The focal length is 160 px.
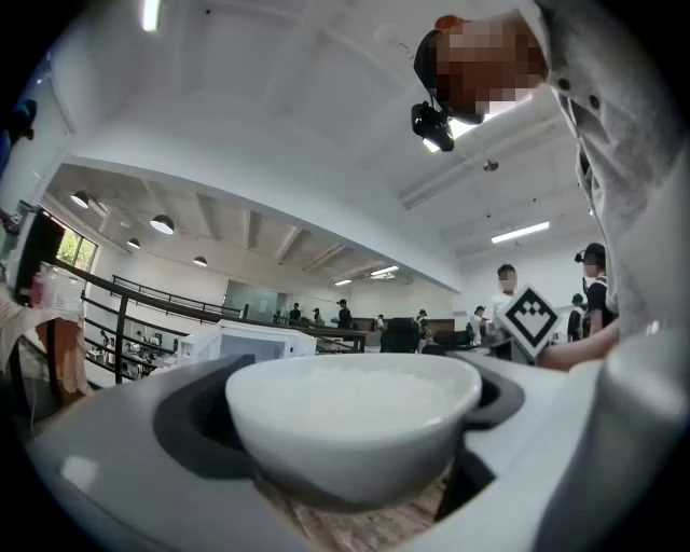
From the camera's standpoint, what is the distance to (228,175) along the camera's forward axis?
1.318 metres

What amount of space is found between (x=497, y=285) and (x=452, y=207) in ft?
7.774

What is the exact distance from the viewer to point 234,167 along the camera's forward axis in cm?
136.2

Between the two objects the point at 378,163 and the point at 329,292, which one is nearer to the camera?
the point at 378,163

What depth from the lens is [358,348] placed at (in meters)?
2.000

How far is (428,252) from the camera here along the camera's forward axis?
3.156 metres

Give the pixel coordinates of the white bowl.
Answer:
(354, 421)

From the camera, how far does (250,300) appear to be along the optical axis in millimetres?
5119

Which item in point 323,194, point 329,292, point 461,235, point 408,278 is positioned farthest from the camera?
point 329,292

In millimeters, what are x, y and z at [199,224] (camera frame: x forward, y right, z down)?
(3585, -4211, -1461)

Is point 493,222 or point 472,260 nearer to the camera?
point 493,222

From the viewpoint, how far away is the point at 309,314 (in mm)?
5432

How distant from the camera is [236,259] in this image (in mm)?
4890

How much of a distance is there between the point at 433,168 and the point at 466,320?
149.45 inches

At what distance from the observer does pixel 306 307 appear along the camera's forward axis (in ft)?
17.925

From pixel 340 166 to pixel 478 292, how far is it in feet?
14.339

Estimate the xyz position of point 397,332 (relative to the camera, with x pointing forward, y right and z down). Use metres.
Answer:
(1.711, 0.554, 0.634)

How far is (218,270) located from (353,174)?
5.012m
